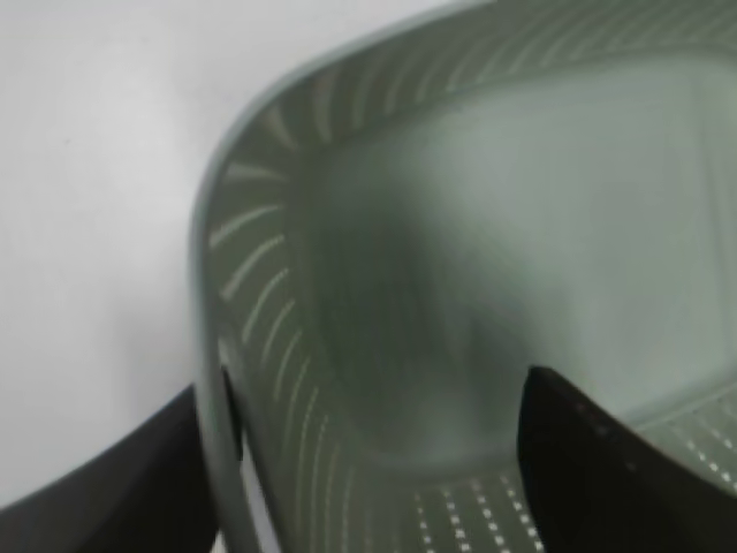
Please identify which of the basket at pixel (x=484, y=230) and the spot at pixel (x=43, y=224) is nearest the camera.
spot at pixel (x=43, y=224)
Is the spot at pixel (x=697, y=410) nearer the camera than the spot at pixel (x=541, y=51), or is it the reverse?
spot at pixel (x=541, y=51)
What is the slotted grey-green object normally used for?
Holding and storing small items
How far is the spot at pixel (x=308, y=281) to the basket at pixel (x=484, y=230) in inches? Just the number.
2.5
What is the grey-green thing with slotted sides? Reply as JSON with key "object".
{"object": "basket"}
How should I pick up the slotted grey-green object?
Grip its rim firmly but gently and lift it slowly, keeping it level.
